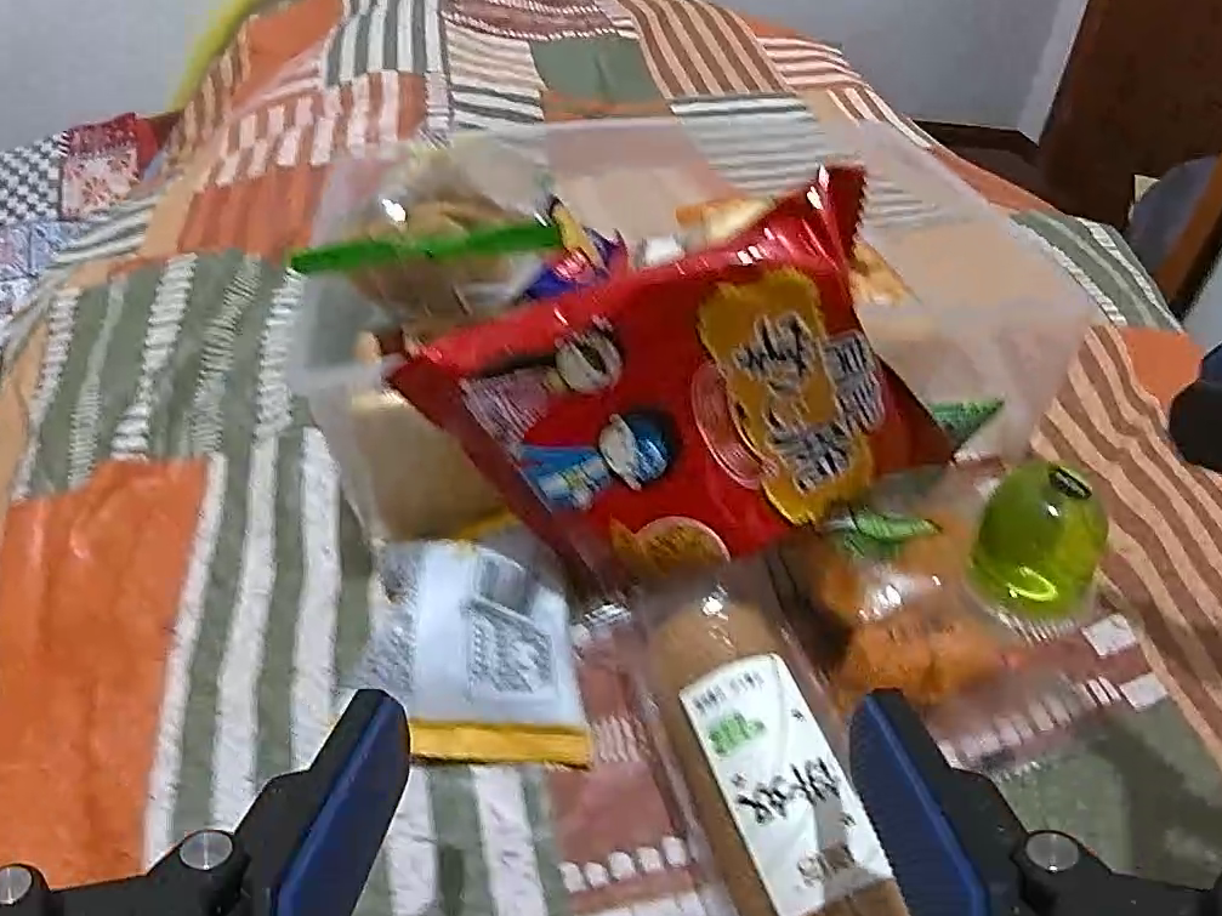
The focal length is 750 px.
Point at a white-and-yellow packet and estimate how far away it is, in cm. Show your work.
Location: (487, 653)
Endpoints: (476, 762), (486, 544)
Size in the image = sqrt((486 - 476)^2 + (762 - 544)^2) = 218 px
Real size ≈ 5.8 cm
Depth = focal length * real size / size in the image = 750 * 5.8 / 218 = 20.0 cm
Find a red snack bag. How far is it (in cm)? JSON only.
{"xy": [693, 404], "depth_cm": 17.2}
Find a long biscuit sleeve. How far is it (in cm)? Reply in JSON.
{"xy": [790, 792], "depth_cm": 14.2}
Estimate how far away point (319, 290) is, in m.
0.201
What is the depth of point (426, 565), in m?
0.192
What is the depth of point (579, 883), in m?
0.159
